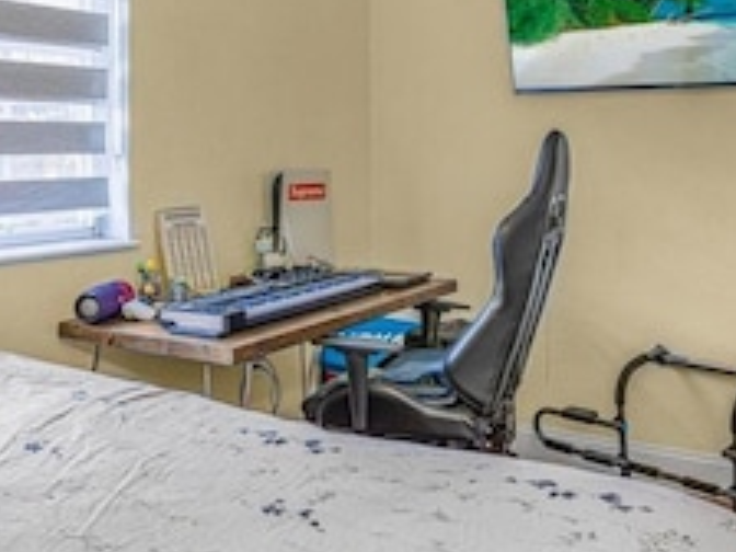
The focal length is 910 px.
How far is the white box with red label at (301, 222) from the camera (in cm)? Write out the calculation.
Opposite edges: (299, 168), (302, 265)
Physical size ~ 36.6 cm
Apparent size = sqrt((302 - 299)**2 + (265 - 168)**2) = 97 px
Distance from the camera = focal length * physical size / apparent size = 910 * 36.6 / 97 = 343.4 cm
